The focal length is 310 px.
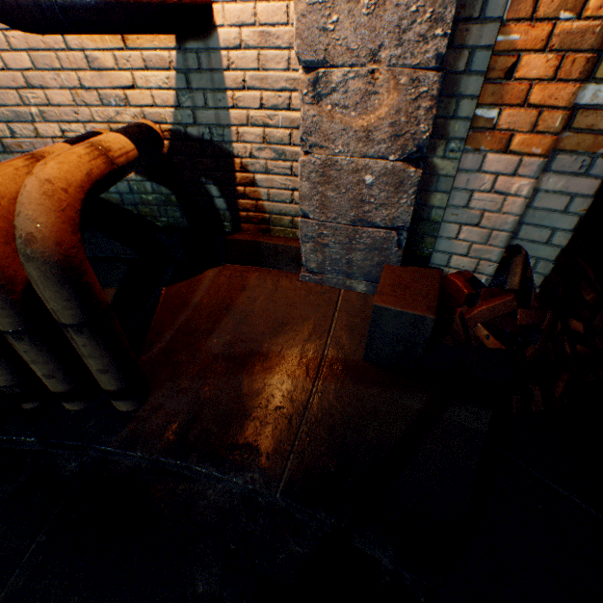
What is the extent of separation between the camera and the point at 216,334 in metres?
2.17

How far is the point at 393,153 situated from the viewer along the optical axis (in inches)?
62.1

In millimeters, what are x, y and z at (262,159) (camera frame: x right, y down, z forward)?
(-251, -918, 1999)

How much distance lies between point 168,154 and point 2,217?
1.09m

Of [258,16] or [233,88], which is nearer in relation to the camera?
[258,16]

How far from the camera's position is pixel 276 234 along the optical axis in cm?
231

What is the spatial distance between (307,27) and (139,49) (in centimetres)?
104

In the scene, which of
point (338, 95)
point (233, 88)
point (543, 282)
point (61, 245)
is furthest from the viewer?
point (543, 282)

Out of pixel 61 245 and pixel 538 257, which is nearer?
pixel 61 245

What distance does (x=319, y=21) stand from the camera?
136 cm

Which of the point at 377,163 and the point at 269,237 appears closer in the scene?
the point at 377,163

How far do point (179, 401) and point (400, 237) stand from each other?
5.46ft

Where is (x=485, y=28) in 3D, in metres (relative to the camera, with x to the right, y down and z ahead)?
(0.80, -1.18, 1.34)

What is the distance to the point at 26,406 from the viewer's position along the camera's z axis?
183 cm

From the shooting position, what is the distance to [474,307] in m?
1.91

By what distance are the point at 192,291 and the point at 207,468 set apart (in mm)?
1252

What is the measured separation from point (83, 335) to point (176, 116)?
1.43 metres

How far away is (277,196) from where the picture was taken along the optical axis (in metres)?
2.12

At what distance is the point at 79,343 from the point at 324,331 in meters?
1.37

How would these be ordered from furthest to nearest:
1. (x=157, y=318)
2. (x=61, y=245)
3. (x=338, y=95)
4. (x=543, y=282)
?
(x=157, y=318) > (x=543, y=282) > (x=338, y=95) > (x=61, y=245)

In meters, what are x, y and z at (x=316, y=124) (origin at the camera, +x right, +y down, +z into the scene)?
(0.08, -0.92, 1.61)

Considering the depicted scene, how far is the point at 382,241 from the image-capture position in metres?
1.88

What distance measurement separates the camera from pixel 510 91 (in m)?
1.34
